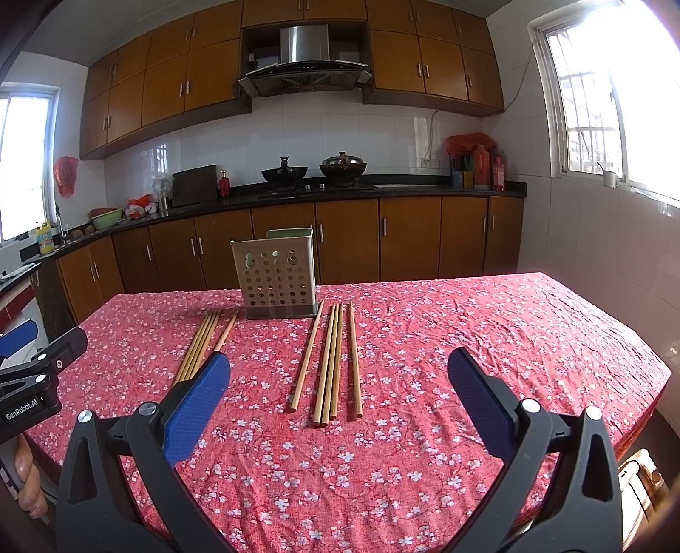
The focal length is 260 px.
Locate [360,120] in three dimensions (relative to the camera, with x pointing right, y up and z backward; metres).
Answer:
(0.170, 1.263, -1.853)

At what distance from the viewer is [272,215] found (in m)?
1.503

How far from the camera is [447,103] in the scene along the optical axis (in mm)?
1628

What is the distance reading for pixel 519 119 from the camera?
1.407 meters

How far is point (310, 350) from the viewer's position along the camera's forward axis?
0.364 meters

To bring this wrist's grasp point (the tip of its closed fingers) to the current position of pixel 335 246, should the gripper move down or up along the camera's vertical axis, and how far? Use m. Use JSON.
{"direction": "up", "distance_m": 0.219}

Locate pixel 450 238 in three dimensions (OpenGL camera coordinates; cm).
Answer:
(75.4, 26.2, -166.2)

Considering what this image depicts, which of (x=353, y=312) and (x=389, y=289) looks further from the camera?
(x=389, y=289)

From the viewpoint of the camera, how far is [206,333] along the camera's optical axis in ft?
1.339

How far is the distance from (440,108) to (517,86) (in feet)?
2.411

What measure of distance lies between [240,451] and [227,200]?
175.7 centimetres

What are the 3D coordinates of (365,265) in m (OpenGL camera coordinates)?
(0.165, 0.070, -1.681)

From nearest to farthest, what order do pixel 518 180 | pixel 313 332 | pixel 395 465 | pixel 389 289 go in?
pixel 395 465 → pixel 313 332 → pixel 389 289 → pixel 518 180

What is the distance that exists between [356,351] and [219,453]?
0.229m

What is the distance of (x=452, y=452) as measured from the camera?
0.195 m

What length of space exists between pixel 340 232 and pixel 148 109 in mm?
1783

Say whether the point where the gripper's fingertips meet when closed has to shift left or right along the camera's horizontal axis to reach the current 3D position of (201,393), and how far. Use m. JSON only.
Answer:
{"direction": "left", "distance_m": 0.055}

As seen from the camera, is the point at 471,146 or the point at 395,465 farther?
the point at 471,146

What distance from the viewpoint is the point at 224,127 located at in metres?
1.760

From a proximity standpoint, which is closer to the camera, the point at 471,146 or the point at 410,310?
the point at 410,310

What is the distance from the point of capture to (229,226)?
4.894 feet

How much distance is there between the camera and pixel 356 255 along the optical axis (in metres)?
1.648

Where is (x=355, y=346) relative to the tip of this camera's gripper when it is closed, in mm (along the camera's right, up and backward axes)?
(23, -65, -243)

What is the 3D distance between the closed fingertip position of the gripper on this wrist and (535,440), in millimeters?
99

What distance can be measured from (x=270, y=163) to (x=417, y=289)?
1.791 metres

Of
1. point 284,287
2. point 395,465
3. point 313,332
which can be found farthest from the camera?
point 284,287

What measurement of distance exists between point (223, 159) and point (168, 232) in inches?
31.34
